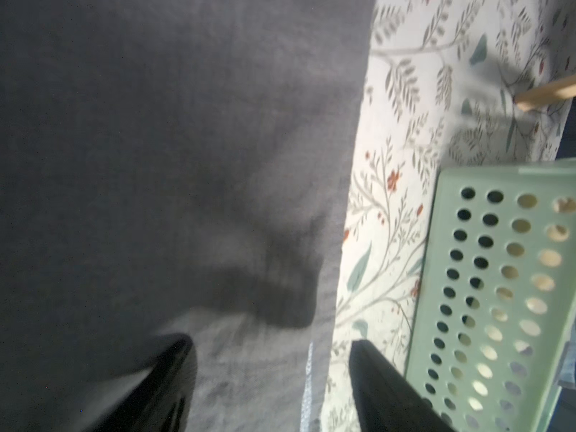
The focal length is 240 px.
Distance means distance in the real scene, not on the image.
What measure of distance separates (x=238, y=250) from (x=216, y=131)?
43 mm

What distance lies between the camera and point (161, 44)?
6.7cm

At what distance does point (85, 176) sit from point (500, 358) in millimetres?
249

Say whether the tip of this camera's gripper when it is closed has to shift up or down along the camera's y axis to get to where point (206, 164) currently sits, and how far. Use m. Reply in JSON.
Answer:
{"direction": "up", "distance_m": 0.067}

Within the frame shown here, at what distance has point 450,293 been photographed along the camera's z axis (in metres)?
0.200

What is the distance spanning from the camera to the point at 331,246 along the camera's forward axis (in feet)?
0.446

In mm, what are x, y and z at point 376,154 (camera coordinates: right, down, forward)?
(51, -33, 146)

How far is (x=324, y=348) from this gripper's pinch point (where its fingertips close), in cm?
7.0

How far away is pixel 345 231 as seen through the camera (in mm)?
143

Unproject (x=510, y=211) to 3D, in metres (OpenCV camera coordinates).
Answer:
(0.138, -0.003, 0.163)

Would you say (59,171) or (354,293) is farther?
(354,293)

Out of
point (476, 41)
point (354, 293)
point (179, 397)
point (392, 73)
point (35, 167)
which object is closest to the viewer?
point (35, 167)

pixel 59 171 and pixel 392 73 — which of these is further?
pixel 392 73

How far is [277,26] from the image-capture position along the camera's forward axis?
0.082m

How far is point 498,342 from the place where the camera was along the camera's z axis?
17.5 centimetres

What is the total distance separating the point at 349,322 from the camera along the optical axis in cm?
16.5

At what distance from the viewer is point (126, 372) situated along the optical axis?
0.263 ft

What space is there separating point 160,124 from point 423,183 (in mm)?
182

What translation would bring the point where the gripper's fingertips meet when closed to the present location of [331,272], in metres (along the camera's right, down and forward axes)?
(0.032, -0.020, 0.045)

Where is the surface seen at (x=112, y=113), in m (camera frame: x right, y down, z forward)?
(-0.049, -0.027, 0.064)

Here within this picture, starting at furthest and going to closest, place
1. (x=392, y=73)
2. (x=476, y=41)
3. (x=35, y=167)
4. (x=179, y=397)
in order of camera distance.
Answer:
(x=476, y=41) → (x=392, y=73) → (x=179, y=397) → (x=35, y=167)

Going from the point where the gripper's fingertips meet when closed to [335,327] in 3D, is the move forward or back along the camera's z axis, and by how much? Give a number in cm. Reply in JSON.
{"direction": "forward", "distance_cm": 6.2}

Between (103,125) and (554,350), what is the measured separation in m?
0.244

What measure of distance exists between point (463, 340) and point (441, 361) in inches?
1.10

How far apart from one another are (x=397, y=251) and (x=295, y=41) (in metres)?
0.150

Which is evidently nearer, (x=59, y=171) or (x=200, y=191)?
(x=59, y=171)

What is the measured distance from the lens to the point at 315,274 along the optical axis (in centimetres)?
13.1
